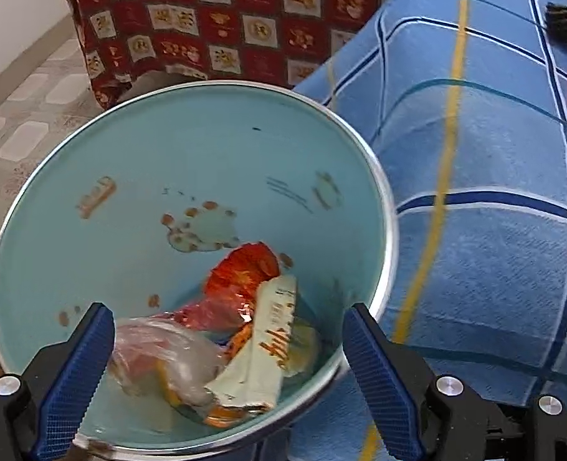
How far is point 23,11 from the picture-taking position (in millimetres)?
1248

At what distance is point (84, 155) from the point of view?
0.769ft

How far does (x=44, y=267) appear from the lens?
217 mm

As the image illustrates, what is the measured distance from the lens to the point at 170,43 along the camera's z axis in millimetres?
868

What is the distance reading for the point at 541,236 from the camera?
0.498 feet

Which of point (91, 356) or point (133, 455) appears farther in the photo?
point (133, 455)

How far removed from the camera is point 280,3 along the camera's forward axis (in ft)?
2.261

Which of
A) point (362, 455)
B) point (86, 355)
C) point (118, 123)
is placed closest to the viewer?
point (86, 355)

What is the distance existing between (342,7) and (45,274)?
698mm

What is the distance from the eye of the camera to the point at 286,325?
0.904ft

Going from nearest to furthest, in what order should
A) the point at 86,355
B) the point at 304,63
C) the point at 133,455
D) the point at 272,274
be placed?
the point at 86,355, the point at 133,455, the point at 272,274, the point at 304,63

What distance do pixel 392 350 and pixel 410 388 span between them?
0.049ft

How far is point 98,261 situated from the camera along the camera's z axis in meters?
0.274

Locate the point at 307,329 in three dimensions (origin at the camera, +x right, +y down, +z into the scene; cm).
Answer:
(2.0, 7.8, 29.8)

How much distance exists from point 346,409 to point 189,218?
221mm

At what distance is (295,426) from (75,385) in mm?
157

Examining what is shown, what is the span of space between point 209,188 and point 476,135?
214mm

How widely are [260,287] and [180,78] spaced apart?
113.5 centimetres

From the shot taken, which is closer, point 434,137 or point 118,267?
point 434,137

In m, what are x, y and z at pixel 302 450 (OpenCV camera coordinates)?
(0.014, 0.122, 0.189)

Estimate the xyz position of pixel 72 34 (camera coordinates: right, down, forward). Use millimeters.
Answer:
(-1046, -1001, 1557)

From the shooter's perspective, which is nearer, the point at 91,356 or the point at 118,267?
the point at 91,356

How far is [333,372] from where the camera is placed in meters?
0.140
